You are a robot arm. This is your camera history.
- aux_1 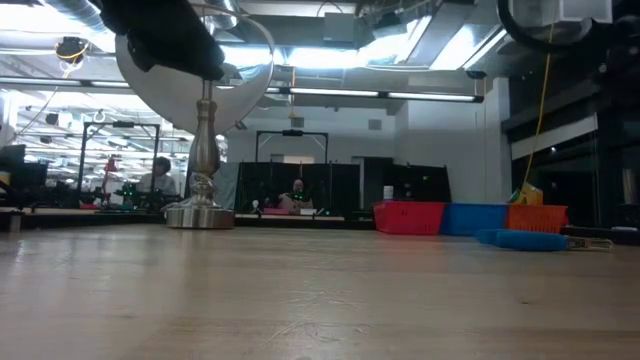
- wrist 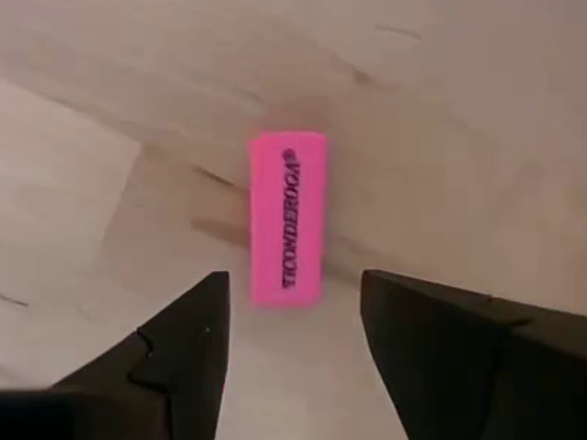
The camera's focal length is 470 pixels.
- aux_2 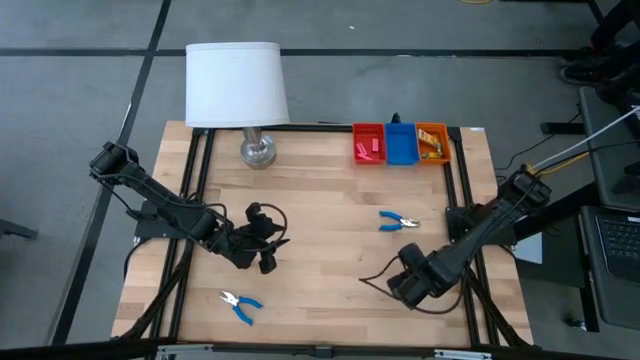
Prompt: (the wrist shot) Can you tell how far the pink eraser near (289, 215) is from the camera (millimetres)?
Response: 133 millimeters.

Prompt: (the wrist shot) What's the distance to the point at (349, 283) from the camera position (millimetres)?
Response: 159 millimeters.

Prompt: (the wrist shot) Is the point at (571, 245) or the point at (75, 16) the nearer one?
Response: The point at (75, 16).

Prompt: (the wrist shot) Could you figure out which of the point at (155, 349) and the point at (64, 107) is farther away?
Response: The point at (64, 107).

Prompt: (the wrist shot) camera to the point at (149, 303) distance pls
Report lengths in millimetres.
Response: 154 millimeters.

